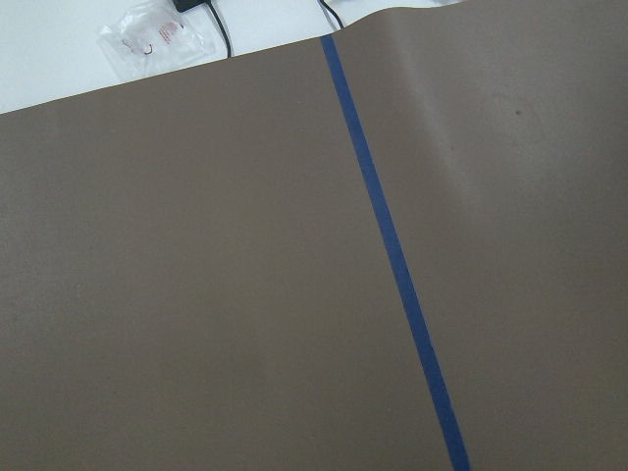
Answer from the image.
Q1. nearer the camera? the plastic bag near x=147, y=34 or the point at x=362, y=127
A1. It's the point at x=362, y=127.

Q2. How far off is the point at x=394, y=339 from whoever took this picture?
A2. Depth: 29.2 centimetres.

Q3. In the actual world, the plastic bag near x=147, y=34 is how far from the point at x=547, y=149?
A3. 45.2 centimetres or so.

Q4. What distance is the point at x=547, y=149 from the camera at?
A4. Somewhere near 32.9 centimetres.

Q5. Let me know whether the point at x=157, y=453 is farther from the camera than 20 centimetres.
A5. Yes

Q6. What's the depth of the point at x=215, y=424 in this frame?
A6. It's 28.4 centimetres away.

